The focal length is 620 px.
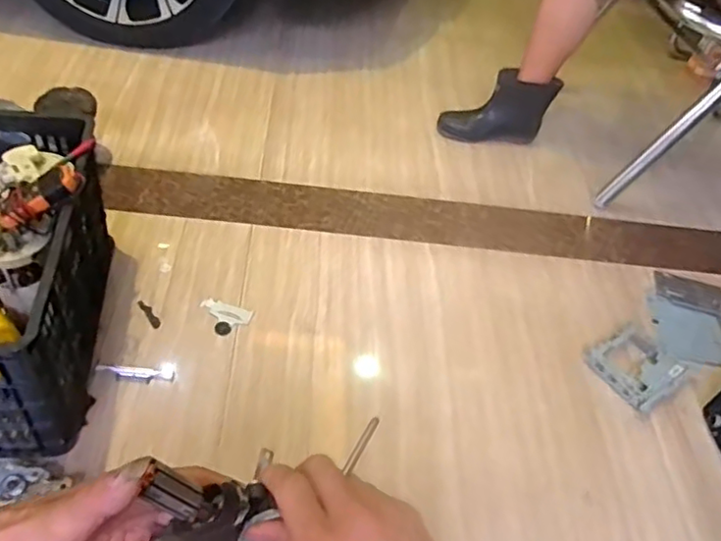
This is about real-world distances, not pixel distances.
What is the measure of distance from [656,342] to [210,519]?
105.0 centimetres

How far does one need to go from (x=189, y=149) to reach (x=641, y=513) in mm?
1178

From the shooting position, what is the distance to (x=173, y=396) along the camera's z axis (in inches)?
38.56

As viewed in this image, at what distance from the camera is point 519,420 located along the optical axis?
1.05m

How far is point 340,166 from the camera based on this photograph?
1468mm

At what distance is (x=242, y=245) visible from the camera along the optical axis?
4.049ft

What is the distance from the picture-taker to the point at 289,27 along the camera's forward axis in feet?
6.31

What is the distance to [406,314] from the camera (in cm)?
116.6

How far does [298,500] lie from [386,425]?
664mm

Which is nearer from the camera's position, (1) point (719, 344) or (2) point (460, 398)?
(2) point (460, 398)

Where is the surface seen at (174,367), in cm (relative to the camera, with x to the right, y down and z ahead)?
(-31.7, 16.5, 101.5)

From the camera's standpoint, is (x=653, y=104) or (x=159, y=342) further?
(x=653, y=104)

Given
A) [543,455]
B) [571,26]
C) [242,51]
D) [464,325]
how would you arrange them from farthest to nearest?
[242,51]
[571,26]
[464,325]
[543,455]

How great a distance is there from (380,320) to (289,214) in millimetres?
343

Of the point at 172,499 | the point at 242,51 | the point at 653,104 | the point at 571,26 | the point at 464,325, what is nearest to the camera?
the point at 172,499

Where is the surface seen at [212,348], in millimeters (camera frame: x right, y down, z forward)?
(-262, 137, 1060)

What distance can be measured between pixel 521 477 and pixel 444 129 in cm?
91.1

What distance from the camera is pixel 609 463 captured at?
103.8 cm

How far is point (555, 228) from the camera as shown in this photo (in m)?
1.45

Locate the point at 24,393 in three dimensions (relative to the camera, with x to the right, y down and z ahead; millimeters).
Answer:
(-427, 155, 740)

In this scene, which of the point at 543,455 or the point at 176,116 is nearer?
the point at 543,455

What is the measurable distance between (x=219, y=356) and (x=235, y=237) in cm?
29.7

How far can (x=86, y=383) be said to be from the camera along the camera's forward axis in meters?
0.93
